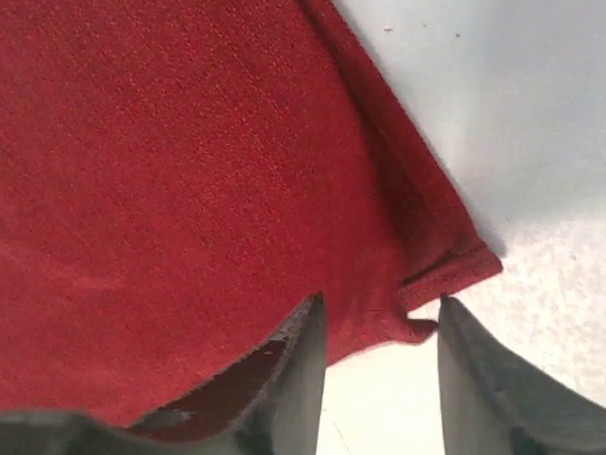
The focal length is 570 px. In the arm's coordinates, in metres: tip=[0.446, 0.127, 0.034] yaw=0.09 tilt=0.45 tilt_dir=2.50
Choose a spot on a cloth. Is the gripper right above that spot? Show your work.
Cloth: pixel (131, 160)
Where the gripper would land: (405, 263)
Gap right in the image ≈ -0.092 m
Gap up in the image ≈ 0.019 m
Image right, in the arm's axes = (cos(yaw), sin(yaw)) = (cos(0.09), sin(0.09)) = (0.996, 0.090)
Image up, in the arm's axes = (-sin(yaw), cos(yaw)) = (-0.090, 0.996)
Move = gap right * image right + gap up * image up = -0.092 * (0.996, 0.090) + 0.019 * (-0.090, 0.996) = (-0.093, 0.011) m
Target = tip + move = (0.446, 0.127) + (-0.093, 0.011) = (0.353, 0.138) m
Length of the move = sqrt((-0.093)^2 + 0.011^2) = 0.094 m
Lined up (within 0.02 m)? 0.094 >= 0.02, so no
